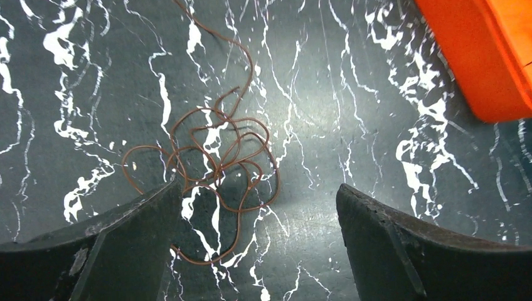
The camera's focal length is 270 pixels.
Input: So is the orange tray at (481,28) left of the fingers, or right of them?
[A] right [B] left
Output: A
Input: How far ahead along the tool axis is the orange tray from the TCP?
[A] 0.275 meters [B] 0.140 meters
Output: B
